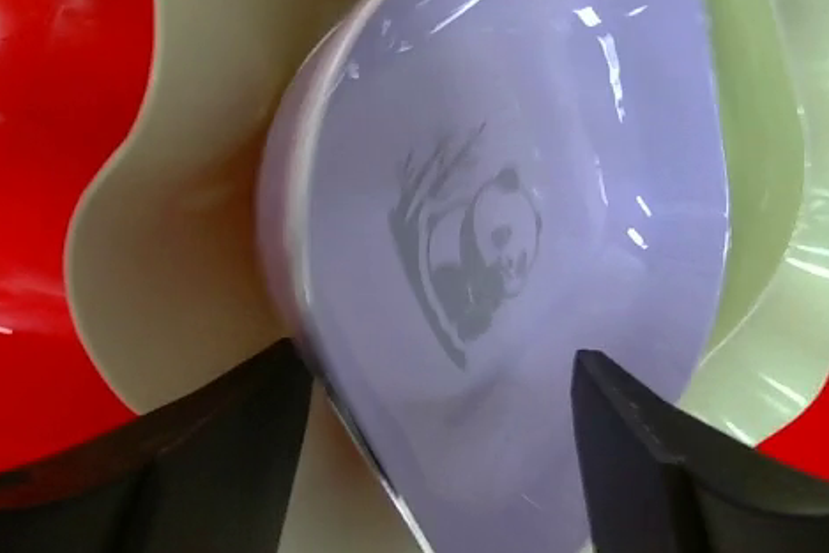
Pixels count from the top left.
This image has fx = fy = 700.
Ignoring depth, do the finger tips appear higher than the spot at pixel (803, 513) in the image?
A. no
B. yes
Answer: B.
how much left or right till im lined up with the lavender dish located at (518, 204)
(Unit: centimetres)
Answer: right: 2.0 centimetres
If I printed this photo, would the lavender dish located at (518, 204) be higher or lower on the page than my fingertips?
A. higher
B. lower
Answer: A.
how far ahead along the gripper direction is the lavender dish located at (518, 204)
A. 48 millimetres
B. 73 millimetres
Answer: A.
